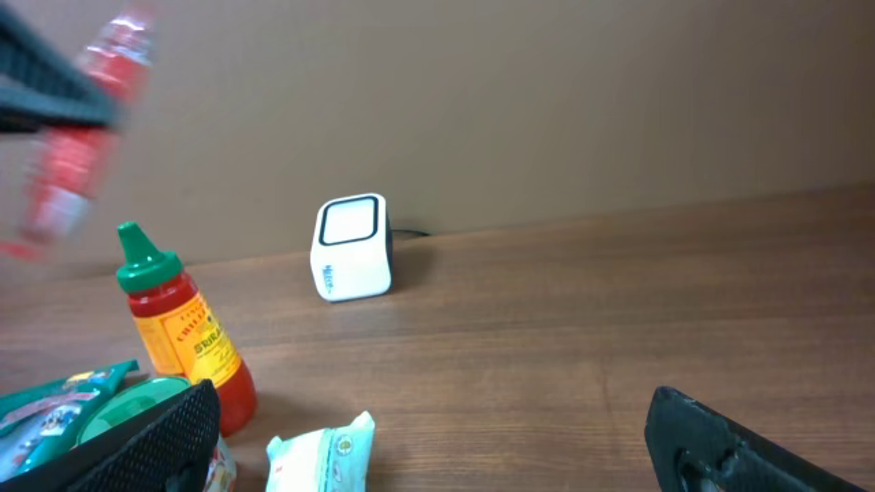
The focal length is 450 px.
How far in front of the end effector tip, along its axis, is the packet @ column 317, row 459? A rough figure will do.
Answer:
around 12 cm
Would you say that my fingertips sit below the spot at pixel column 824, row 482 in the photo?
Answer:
no
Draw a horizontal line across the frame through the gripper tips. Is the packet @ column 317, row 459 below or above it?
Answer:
below
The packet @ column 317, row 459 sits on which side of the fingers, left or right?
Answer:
left
